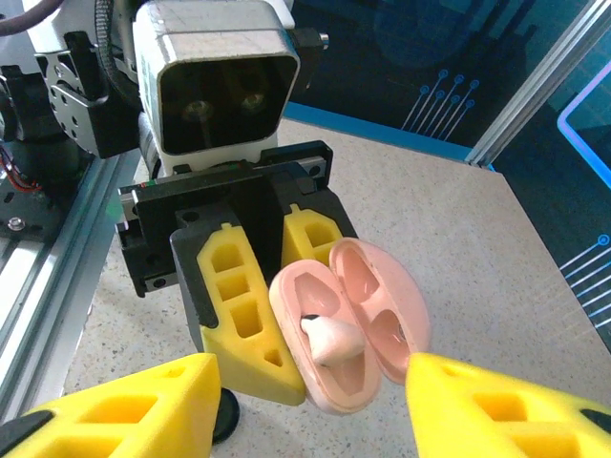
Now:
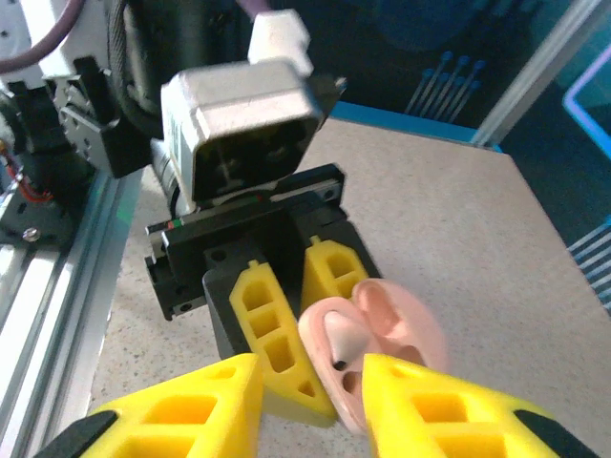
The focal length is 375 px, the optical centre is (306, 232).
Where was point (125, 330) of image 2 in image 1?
[105, 325]
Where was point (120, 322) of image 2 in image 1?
[101, 316]
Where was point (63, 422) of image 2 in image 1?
hidden
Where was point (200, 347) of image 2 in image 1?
[181, 346]
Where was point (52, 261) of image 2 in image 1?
[35, 252]
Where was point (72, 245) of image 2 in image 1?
[57, 237]
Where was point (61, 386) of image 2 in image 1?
[33, 379]
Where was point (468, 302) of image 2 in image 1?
[458, 315]
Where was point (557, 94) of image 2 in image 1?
[550, 116]
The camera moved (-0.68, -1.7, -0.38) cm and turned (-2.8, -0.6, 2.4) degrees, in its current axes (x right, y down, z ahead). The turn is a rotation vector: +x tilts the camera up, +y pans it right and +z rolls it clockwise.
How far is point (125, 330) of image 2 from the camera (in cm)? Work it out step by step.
Match in image 1: (105, 325)
Lens distortion: small
With the camera's turn undone = (105, 325) rotated by (2.8, 0.6, -2.4) degrees = (116, 313)
Shift in y = 313 - 330 = -17 px
Pixels from centre = 313 - 232 = 81 px
Depth = (focal length * move down - pixels from centre * move ahead) / shift = (375 * (-1.7) - 81 * (-0.38)) / (-17) = (-637.5 - (-30.78)) / (-17) = -606.72 / (-17) = 35.7 cm
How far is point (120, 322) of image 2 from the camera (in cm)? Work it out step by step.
Match in image 1: (101, 316)
Lens distortion: small
With the camera's turn undone = (101, 316) rotated by (2.8, 0.6, -2.4) degrees = (111, 305)
Shift in y = 305 - 322 = -17 px
Pixels from centre = 305 - 232 = 73 px
Depth = (focal length * move down - pixels from centre * move ahead) / shift = (375 * (-1.7) - 73 * (-0.38)) / (-17) = (-637.5 - (-27.74)) / (-17) = -609.76 / (-17) = 35.9 cm
